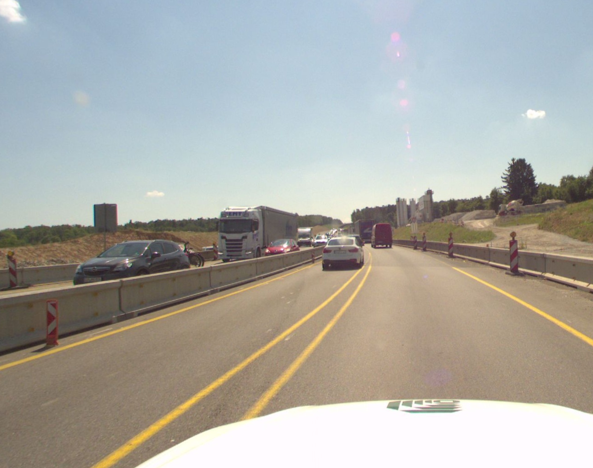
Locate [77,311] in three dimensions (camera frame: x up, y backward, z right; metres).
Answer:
(-1.30, -8.90, -3.53)

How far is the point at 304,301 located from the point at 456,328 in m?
4.87

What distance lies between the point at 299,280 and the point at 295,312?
755 centimetres

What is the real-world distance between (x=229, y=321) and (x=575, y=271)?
8.32 m

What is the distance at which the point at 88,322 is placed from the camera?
359 inches

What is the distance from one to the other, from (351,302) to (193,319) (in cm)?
325

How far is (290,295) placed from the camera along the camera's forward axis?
40.7ft

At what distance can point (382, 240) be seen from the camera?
4647cm

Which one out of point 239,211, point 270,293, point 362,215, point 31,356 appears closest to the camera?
point 31,356

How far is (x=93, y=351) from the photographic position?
7348mm

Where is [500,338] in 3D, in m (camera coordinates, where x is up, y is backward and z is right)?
(-1.47, -5.79, 2.85)

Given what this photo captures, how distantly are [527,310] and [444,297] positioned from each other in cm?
267

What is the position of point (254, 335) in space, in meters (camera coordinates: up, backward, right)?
(-1.63, -7.68, -0.59)

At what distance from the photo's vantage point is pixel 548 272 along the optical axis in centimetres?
1203

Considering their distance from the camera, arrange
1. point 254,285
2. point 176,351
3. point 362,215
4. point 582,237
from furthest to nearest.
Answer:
point 362,215
point 582,237
point 254,285
point 176,351

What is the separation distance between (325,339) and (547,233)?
49909mm

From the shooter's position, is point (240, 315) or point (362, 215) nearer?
point (240, 315)

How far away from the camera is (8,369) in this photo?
6.85m

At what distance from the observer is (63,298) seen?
27.8ft

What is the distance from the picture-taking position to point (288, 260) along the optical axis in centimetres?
2281

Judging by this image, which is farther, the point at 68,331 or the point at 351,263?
the point at 351,263

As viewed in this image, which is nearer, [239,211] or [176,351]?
[176,351]

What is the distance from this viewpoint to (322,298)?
11.5m
